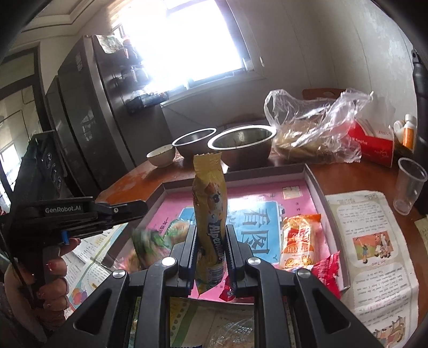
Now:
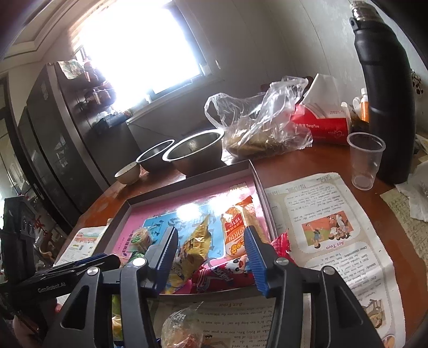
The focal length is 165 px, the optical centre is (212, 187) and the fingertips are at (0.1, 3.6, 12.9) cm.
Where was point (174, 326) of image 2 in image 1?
[235, 341]
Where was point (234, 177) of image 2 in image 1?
[286, 178]
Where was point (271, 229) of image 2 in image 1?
[332, 240]
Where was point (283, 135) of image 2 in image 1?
[337, 145]
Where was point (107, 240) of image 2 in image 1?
[135, 225]
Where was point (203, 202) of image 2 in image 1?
[252, 200]
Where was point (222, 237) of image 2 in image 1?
[279, 241]
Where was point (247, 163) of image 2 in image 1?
[302, 167]
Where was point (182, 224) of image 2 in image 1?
[231, 221]
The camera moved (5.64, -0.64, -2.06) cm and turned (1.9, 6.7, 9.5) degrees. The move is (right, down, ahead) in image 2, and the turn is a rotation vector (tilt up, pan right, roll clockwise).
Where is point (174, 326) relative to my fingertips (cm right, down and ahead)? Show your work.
Same point in image 1: (235, 341)
Lens distortion: too large to triangulate
Estimated depth ≈ 9.9 cm
Right of the camera ≈ -3.2 cm
Down from the camera ≈ 11.8 cm
From the fingertips = (right, down, depth) - fingertips = (-3.2, 11.8, 9.9) - (0.1, 3.6, 12.9) = (-3.3, 8.2, -3.0) cm
Is that point where the fingertips would close? no
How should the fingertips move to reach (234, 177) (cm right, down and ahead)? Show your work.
Same point in image 1: (286, 178)
Lens distortion: too large to triangulate
Estimated depth ≈ 31.1 cm
Right of the camera ≈ 4.3 cm
Down from the camera ≈ -2.0 cm
From the fingertips = (right, down, depth) - fingertips = (4.3, -2.0, 31.1) - (0.1, 3.6, 12.9) = (4.2, -5.6, 18.2) cm
Is that point where the fingertips would close? no
